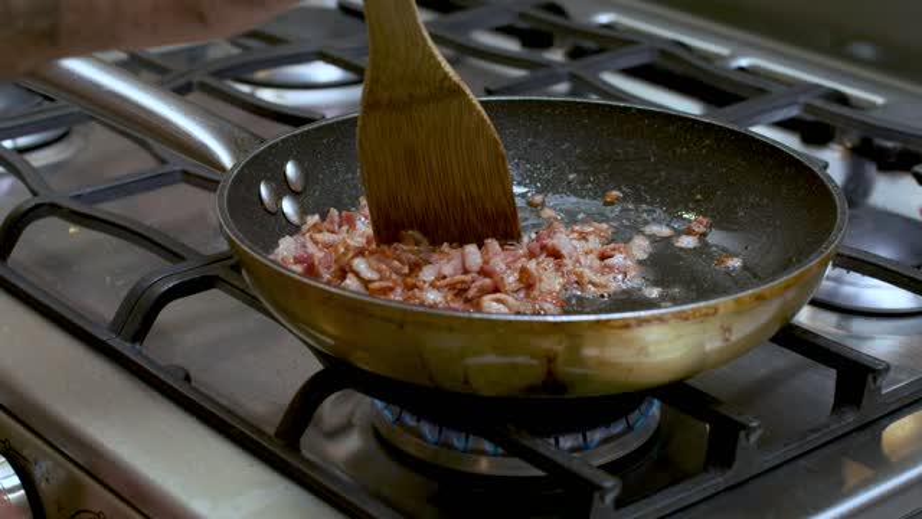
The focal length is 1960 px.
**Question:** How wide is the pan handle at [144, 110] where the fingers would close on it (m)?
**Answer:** 0.023 m

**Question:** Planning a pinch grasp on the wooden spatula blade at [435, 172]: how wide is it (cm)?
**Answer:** 6.9 cm

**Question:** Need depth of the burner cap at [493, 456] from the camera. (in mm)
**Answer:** 756 mm

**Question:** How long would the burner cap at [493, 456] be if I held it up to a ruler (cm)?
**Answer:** 10.1 cm

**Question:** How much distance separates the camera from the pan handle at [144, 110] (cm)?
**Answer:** 90.0 cm

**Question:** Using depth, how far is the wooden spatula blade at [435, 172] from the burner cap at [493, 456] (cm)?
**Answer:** 15.4 cm

